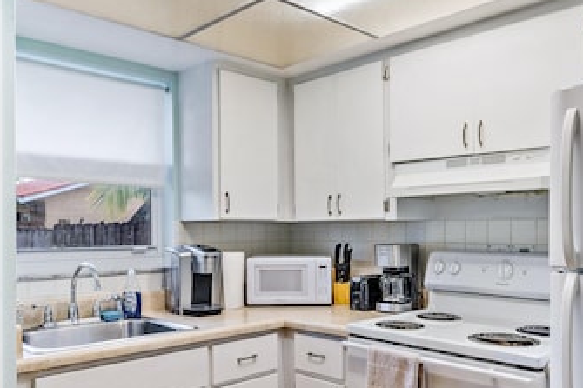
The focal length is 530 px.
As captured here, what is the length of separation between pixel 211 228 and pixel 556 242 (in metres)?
2.01

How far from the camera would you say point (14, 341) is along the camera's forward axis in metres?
1.60

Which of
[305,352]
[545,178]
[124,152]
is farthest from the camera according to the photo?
[124,152]

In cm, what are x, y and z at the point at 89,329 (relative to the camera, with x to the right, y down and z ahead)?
(-89, 60, 234)

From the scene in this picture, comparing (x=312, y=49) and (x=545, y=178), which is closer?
(x=545, y=178)

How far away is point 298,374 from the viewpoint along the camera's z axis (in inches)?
90.9

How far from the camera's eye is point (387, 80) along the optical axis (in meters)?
2.55

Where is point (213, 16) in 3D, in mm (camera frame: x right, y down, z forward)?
(-314, -710, 2249)

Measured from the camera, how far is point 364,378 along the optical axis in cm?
199

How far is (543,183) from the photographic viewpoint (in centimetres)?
190

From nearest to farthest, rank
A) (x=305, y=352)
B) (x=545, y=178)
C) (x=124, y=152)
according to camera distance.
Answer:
1. (x=545, y=178)
2. (x=305, y=352)
3. (x=124, y=152)

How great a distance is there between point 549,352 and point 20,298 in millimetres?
2111

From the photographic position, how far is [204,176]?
2776mm

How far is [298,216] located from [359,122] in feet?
2.07

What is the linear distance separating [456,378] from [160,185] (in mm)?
1853

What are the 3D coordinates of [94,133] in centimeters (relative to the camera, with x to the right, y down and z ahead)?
(-96, -29, 269)

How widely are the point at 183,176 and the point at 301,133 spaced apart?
2.24 feet

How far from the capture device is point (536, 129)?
1.99 meters

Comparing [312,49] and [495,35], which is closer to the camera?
[495,35]

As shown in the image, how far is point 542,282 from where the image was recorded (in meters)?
2.04

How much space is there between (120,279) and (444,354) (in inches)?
63.9

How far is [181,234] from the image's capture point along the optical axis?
2929 mm

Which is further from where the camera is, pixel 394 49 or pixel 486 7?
pixel 394 49
